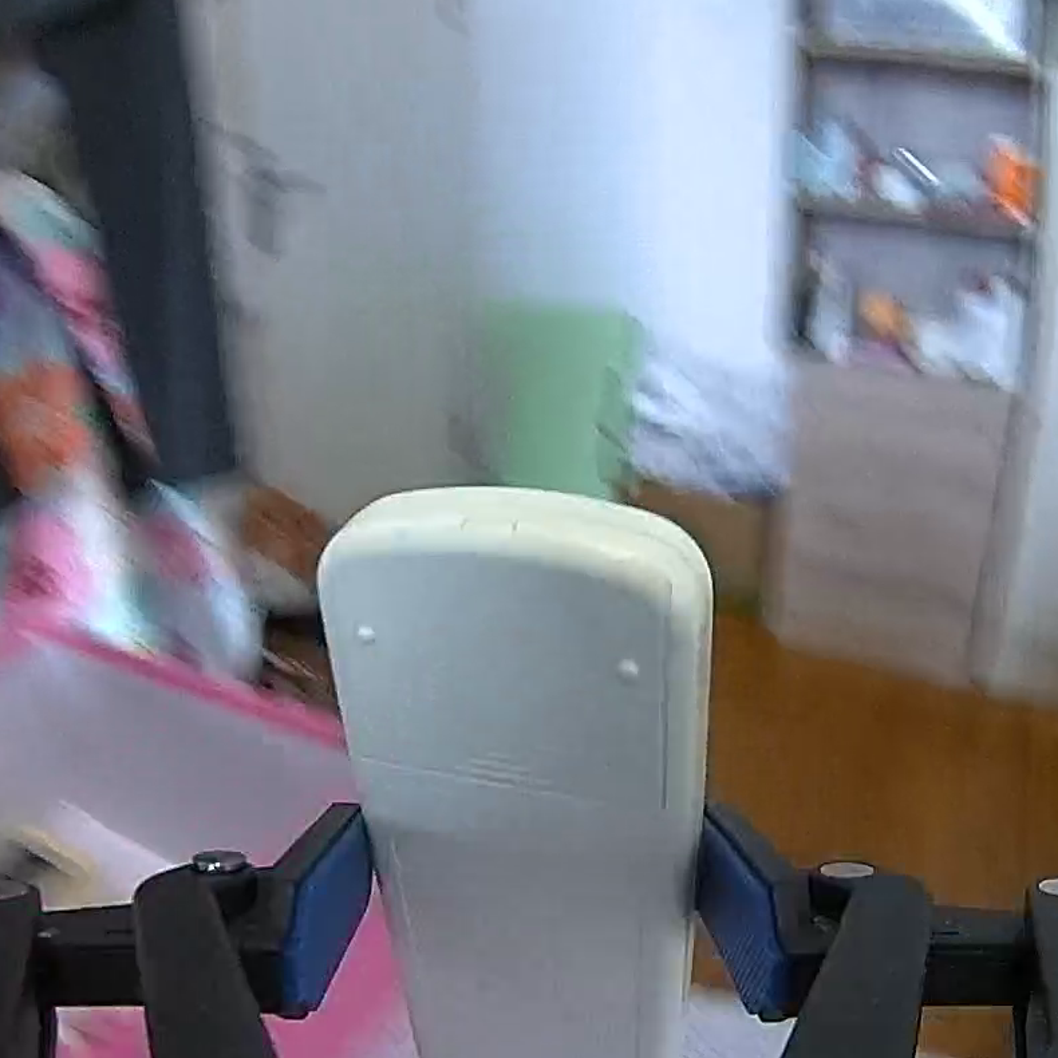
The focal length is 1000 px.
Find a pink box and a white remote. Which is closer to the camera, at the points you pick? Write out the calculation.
Pink box: at (4, 690), depth ~ 38.4 cm
White remote: at (526, 745), depth ~ 11.4 cm
Depths: 11.4 < 38.4
Closer: white remote
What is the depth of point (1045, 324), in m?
1.505
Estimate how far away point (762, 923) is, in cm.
9.9
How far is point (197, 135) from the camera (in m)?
0.880
